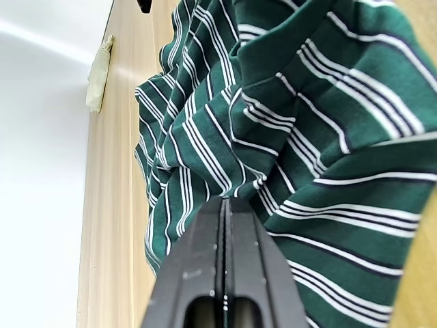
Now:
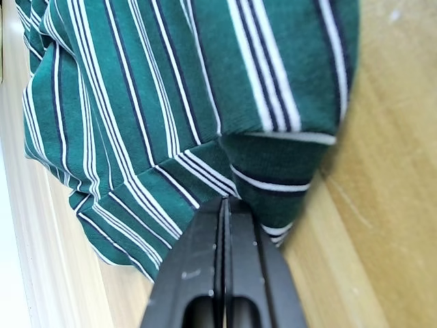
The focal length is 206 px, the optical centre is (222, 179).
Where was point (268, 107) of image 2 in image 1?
moved
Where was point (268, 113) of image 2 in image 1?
moved
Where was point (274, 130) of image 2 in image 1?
moved
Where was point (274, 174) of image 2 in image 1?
moved
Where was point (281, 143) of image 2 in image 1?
moved
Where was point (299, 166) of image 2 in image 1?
moved
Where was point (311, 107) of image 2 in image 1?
moved
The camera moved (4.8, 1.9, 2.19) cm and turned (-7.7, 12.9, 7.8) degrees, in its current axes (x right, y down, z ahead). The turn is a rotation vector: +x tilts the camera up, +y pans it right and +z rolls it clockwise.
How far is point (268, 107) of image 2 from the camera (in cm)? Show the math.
Same point in image 1: it moved, so can't triangulate
Estimated depth ≈ 6.3 cm
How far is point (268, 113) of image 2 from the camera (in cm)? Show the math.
Same point in image 1: it moved, so can't triangulate
Estimated depth ≈ 6.3 cm
